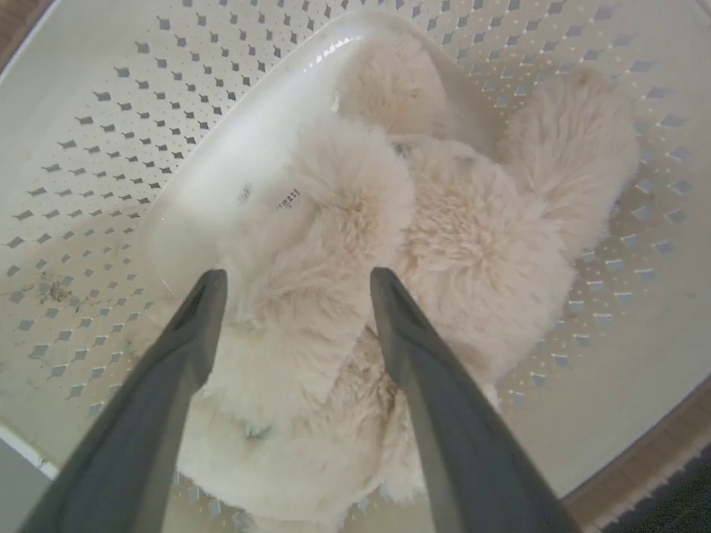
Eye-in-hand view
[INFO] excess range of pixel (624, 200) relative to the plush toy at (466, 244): 1.7 in
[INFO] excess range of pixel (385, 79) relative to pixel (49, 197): 2.5 in
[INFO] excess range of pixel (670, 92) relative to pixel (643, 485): 0.8 in
